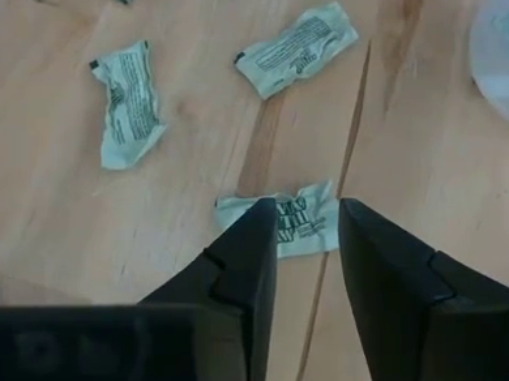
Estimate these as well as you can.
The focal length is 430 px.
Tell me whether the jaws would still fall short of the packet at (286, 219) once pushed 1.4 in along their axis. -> Yep
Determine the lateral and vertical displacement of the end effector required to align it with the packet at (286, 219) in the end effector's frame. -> Left by 0.3 in, then down by 1.4 in
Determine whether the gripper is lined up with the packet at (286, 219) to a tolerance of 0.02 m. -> Nope
